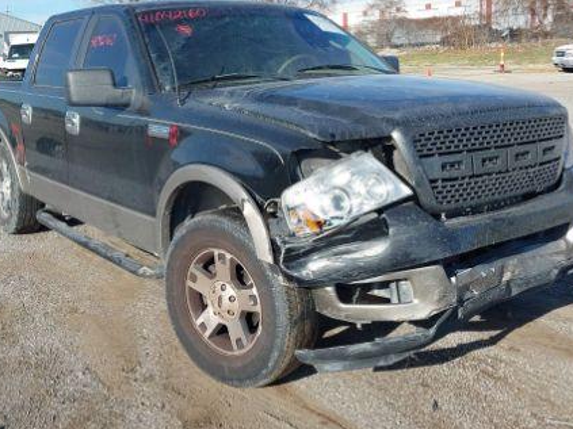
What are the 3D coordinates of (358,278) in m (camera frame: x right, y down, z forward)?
(0.28, 0.25, 2.88)

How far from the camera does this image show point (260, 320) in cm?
317

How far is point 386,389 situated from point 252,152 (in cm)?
131

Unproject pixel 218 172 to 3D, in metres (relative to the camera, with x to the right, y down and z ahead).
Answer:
(-0.31, -0.19, 3.25)

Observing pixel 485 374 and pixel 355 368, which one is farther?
pixel 485 374

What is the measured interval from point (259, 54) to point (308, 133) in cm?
141

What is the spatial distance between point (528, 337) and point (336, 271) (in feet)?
5.30

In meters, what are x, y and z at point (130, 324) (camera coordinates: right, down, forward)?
(-0.93, 0.66, 4.27)

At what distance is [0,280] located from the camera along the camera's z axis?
5072 millimetres

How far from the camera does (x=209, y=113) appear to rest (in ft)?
11.5

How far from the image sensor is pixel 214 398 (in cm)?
339

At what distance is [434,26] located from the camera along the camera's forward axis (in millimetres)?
45155

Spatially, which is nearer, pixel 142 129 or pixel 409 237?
pixel 409 237

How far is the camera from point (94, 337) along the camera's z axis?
4.11 m

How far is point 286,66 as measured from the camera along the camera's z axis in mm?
4236

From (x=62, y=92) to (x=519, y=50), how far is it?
38.4 m

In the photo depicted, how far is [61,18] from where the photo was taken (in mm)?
5285

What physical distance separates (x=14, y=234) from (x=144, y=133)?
114 inches

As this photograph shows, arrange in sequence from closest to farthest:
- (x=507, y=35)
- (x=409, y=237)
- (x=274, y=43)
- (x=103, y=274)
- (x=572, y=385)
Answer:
(x=409, y=237) → (x=572, y=385) → (x=274, y=43) → (x=103, y=274) → (x=507, y=35)

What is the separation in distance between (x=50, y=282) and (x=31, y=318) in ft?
2.13

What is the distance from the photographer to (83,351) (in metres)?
3.93

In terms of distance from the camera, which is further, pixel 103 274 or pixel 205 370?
pixel 103 274

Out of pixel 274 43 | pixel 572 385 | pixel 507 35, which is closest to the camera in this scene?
pixel 572 385
